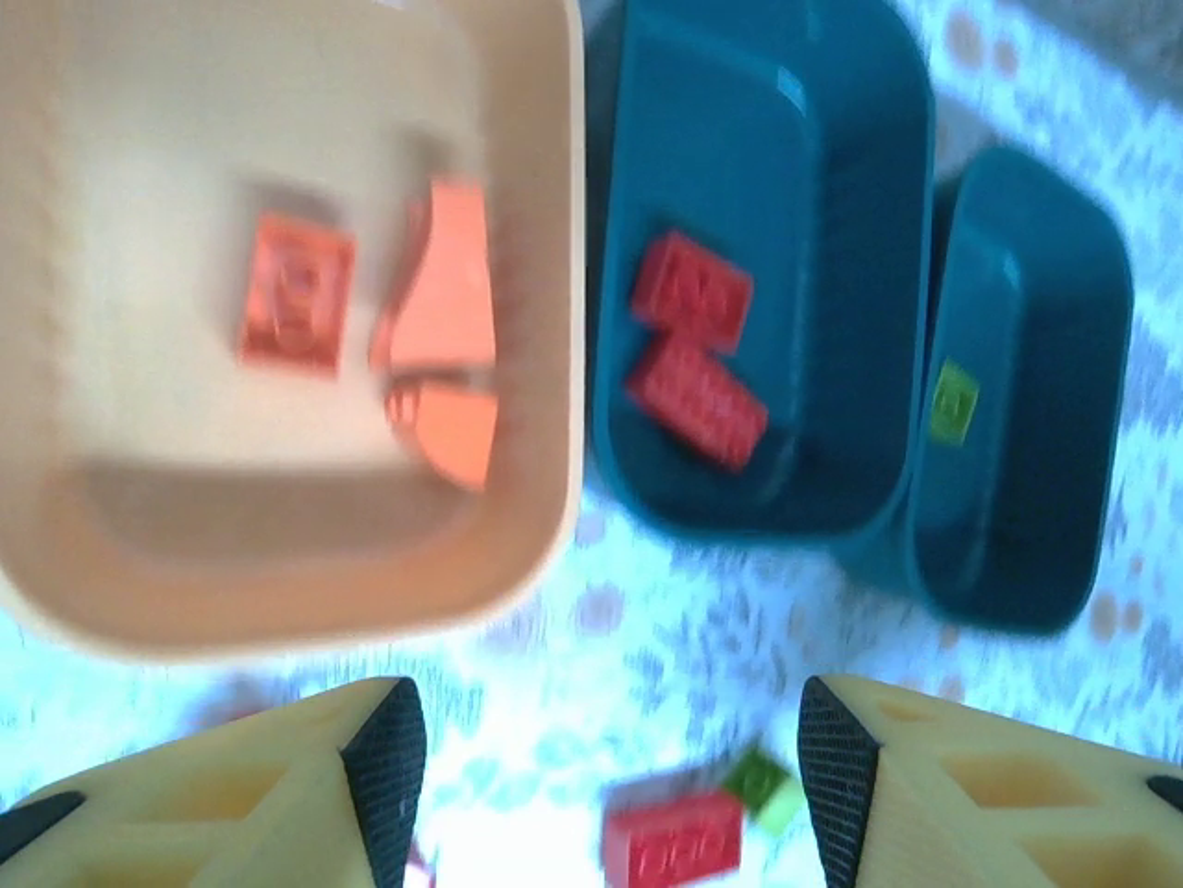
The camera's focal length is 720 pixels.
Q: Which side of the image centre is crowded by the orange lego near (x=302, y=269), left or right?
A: left
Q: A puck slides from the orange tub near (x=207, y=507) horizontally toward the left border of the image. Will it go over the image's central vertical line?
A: no
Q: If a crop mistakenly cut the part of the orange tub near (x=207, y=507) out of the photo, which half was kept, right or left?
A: right
